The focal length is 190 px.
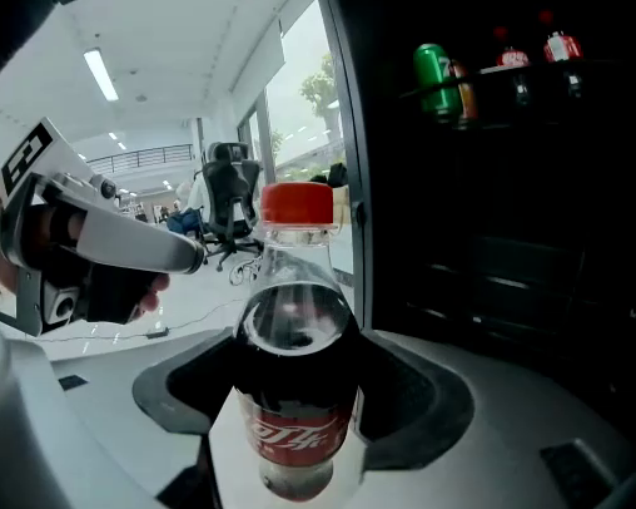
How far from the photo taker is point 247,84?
177.6 centimetres

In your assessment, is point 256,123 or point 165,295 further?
point 256,123

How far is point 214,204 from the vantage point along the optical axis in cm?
133.9

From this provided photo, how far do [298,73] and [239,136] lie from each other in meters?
1.599

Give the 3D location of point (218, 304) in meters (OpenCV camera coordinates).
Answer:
(-0.600, 0.313, 1.051)

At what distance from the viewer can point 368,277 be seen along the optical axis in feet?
0.764

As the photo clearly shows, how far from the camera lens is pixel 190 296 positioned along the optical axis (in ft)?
3.712

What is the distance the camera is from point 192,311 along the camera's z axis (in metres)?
0.963

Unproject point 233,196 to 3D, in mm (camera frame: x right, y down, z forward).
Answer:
(-709, -488, 1446)

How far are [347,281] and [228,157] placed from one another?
1272mm

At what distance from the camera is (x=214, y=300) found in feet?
3.590

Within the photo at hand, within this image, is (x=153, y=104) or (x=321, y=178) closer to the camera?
(x=321, y=178)

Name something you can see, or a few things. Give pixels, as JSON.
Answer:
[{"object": "fridge", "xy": [518, 231]}, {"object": "green can", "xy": [432, 79]}]

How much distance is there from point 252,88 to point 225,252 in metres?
2.021

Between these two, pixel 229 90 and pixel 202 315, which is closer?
pixel 202 315

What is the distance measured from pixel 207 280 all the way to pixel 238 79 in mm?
2802

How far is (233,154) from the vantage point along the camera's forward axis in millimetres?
1282

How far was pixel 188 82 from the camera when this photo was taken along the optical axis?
1.912 metres
